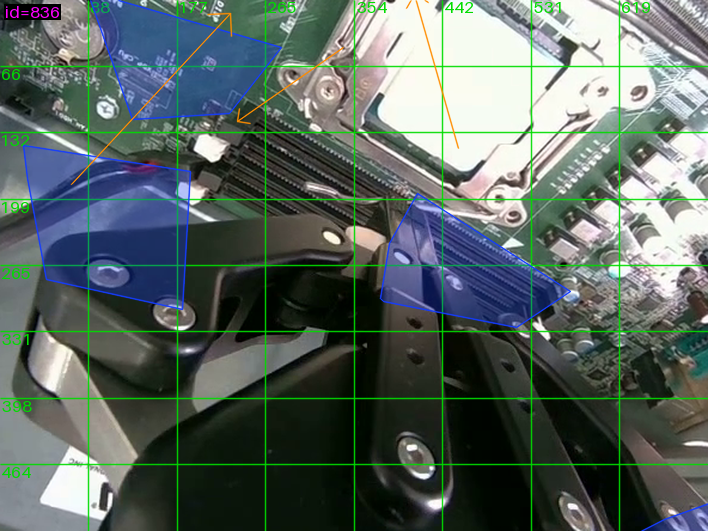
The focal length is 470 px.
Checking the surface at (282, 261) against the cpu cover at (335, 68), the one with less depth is the surface at (282, 261).
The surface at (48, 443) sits 0.111 meters from the camera.
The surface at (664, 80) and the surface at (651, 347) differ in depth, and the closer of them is the surface at (664, 80).
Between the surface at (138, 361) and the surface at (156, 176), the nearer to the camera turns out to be the surface at (138, 361).
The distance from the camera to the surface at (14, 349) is 0.120 meters.
